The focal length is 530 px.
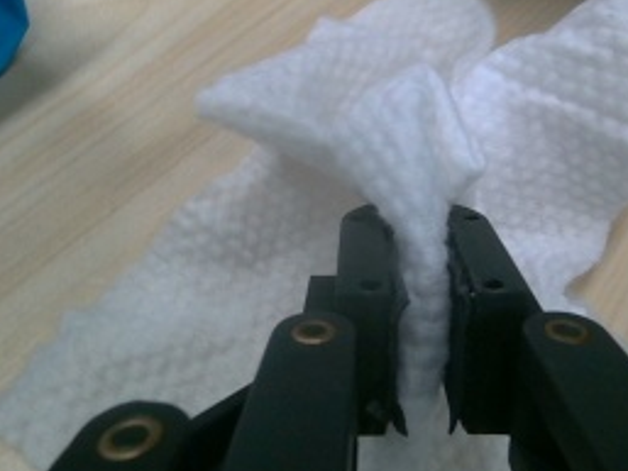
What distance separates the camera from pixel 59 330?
114 mm

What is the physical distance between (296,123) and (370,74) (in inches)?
0.70

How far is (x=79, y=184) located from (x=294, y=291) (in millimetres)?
61

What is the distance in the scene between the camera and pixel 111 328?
0.339 ft

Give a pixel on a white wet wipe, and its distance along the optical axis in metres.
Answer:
(575, 106), 0.099 metres

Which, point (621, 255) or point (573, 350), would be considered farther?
point (621, 255)

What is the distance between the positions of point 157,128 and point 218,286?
0.174 ft

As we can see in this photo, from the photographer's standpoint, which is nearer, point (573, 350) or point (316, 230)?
point (573, 350)

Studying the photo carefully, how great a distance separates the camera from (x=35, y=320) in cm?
11.4

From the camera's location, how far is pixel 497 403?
0.069 m

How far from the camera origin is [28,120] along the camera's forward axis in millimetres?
134

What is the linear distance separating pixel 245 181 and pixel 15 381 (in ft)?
0.195

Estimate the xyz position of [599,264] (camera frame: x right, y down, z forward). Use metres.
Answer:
(0.071, 0.007, 0.125)

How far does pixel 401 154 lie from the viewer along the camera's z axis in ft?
0.283

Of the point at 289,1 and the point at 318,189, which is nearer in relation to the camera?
the point at 318,189

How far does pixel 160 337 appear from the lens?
9.8 cm

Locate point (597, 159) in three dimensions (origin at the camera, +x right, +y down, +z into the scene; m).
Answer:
(0.057, -0.015, 0.101)

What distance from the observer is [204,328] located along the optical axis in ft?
0.326
